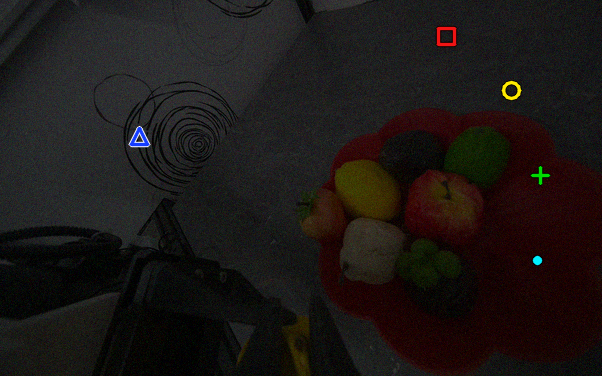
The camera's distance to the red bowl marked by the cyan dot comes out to 180 millimeters.
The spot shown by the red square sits 362 millimeters from the camera.
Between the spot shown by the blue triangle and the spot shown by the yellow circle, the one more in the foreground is the spot shown by the yellow circle.
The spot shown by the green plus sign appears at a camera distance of 193 millimeters.
